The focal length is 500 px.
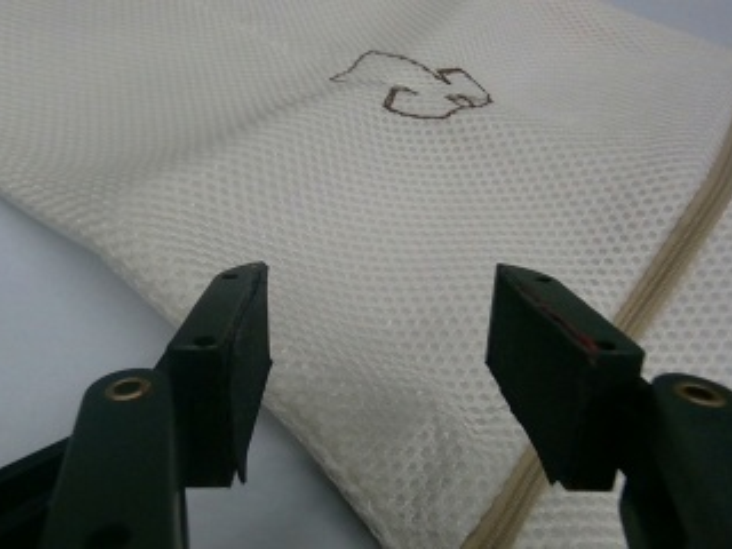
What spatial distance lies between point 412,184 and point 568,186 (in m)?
0.070

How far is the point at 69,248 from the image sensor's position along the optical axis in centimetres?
18.4

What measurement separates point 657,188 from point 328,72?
170 mm

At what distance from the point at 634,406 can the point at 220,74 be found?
24.9 centimetres

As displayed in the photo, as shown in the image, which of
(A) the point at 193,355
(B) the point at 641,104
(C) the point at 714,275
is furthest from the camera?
(B) the point at 641,104

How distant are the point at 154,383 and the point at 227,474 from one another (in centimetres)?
2.0

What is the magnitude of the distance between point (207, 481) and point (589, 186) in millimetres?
210

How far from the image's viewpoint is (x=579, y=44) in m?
0.306

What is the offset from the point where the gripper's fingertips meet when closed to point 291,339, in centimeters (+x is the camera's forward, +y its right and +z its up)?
(5.1, -2.7, -1.4)

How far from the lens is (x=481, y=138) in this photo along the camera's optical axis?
0.242 metres

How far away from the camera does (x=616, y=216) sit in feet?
0.722

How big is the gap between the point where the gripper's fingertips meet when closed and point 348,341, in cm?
5.9

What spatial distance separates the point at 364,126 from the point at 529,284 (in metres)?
0.165

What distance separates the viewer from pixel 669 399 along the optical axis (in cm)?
6.9

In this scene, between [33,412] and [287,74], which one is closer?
[33,412]

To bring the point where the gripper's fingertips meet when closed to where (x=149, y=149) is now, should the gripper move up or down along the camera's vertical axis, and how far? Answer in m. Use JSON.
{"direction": "up", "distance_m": 0.063}

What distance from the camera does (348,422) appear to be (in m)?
0.145

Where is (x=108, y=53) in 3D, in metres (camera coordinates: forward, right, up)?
(0.252, -0.136, 0.117)

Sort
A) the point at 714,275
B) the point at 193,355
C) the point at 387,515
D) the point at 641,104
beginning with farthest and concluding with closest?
the point at 641,104 > the point at 714,275 > the point at 387,515 > the point at 193,355

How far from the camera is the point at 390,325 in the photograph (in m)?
0.178

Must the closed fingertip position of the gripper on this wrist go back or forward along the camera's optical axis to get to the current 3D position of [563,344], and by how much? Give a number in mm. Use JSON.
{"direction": "back", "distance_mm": 35}

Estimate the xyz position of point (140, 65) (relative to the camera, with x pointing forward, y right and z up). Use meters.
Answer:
(0.251, -0.118, 0.109)

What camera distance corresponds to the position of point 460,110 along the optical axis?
25.3 centimetres

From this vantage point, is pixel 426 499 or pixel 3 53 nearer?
pixel 426 499

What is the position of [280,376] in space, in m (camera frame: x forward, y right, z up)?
(0.153, -0.027, -0.032)

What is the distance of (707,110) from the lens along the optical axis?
27.8 centimetres

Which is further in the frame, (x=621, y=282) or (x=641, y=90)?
(x=641, y=90)
